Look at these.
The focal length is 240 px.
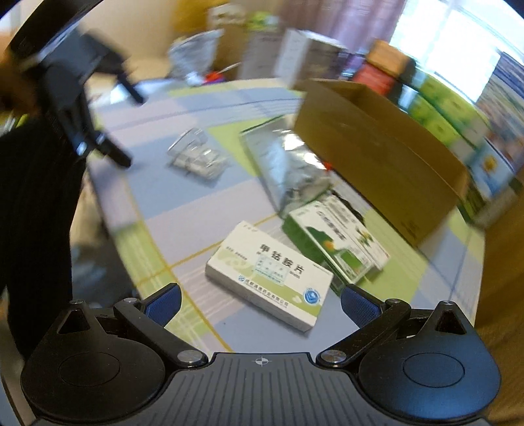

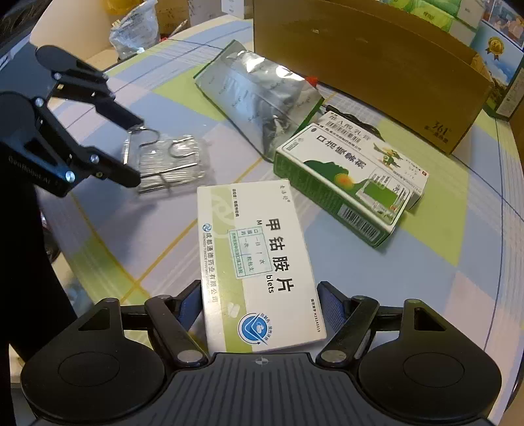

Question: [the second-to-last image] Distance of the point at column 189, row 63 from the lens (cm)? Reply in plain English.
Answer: Measured from the camera, the point at column 189, row 63 is 106.8 centimeters away.

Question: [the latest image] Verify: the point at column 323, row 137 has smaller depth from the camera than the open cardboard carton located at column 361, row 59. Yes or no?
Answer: yes

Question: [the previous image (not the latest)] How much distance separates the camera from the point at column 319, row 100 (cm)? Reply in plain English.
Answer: The point at column 319, row 100 has a depth from the camera of 39.9 centimeters.

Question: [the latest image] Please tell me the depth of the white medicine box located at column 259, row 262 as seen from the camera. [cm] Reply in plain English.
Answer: Judging by eye, the white medicine box located at column 259, row 262 is 14.2 centimeters from the camera.

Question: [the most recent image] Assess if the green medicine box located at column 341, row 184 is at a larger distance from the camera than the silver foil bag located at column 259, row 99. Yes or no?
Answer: no

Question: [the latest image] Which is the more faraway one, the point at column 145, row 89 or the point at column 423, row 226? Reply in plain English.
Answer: Comparing the point at column 145, row 89 with the point at column 423, row 226, the object at greater depth is the point at column 145, row 89.

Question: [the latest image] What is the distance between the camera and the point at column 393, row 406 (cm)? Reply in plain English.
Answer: Measured from the camera, the point at column 393, row 406 is 3.6 centimeters away.

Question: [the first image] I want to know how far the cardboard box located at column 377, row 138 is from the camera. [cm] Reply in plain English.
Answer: The cardboard box located at column 377, row 138 has a depth from the camera of 35.0 centimeters.

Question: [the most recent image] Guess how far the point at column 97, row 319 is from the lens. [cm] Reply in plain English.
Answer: Looking through the camera, the point at column 97, row 319 is about 6.8 centimeters away.

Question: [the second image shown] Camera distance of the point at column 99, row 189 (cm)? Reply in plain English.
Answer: The point at column 99, row 189 appears at a camera distance of 22.2 centimeters.

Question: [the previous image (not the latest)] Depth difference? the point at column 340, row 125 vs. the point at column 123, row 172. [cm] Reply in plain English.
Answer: Depth-wise, the point at column 340, row 125 exceeds the point at column 123, row 172 by 7.7 centimeters.

